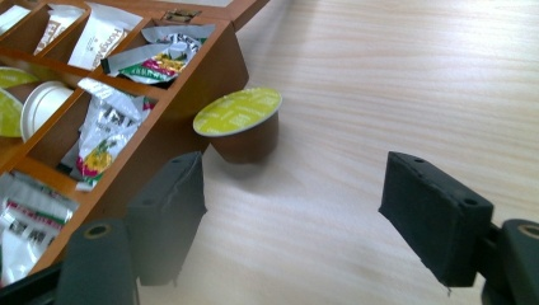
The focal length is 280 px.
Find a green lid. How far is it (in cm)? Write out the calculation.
Position in the image: (242, 109)
Opposite edges: (193, 127), (279, 96)
Apparent size = sqrt((279 - 193)^2 + (127 - 96)^2) = 91 px
Actual size: about 5.4 cm
Depth = focal length * actual size / apparent size = 280 * 5.4 / 91 = 16.6 cm
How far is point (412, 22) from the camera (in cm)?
21.9
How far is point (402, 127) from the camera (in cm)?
17.4
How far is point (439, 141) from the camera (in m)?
0.165
